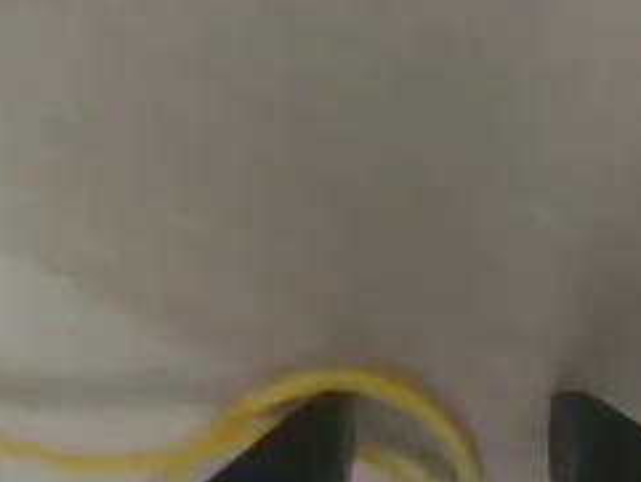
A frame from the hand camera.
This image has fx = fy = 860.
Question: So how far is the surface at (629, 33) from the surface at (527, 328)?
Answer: around 0.031 m

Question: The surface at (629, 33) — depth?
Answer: around 0.080 m

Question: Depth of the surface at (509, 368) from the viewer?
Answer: around 0.092 m

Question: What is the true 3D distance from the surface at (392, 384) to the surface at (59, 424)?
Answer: around 0.037 m

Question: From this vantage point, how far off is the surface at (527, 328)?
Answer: around 0.090 m

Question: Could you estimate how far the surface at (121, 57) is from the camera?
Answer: around 0.085 m

